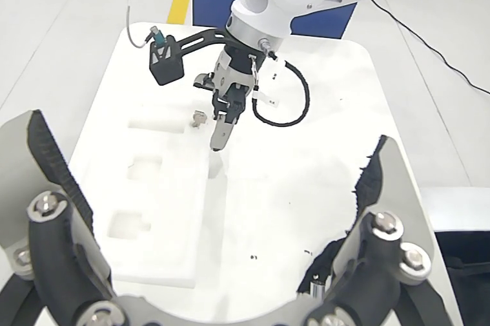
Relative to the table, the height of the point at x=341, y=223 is 0 mm.
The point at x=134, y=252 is 33 mm above the table.
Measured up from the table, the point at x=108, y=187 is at 31 mm.
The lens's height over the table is 460 mm.
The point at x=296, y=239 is 0 mm above the table.
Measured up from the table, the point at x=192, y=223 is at 40 mm.
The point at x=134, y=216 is 31 mm above the table.
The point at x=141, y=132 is 31 mm above the table.
